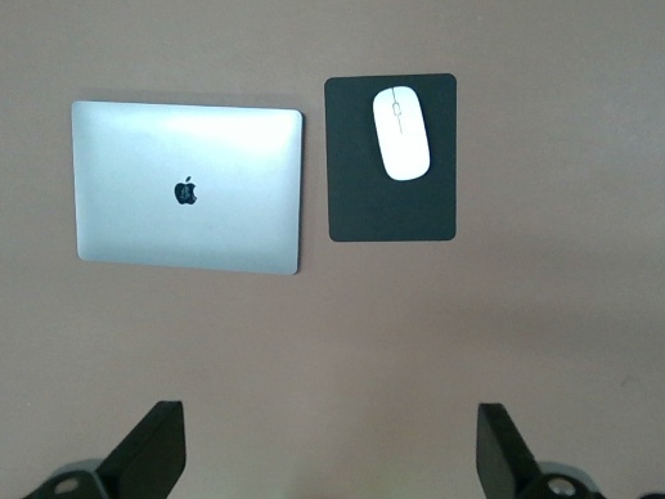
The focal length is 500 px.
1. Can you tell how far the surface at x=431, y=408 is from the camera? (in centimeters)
68.4 centimeters
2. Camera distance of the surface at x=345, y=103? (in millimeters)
625 millimeters
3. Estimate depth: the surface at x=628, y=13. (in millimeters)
566 millimeters
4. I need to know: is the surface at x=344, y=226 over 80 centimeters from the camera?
No
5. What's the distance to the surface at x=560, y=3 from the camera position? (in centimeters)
57.3 centimeters
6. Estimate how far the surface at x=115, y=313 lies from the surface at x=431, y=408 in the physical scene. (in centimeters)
46.0 centimeters
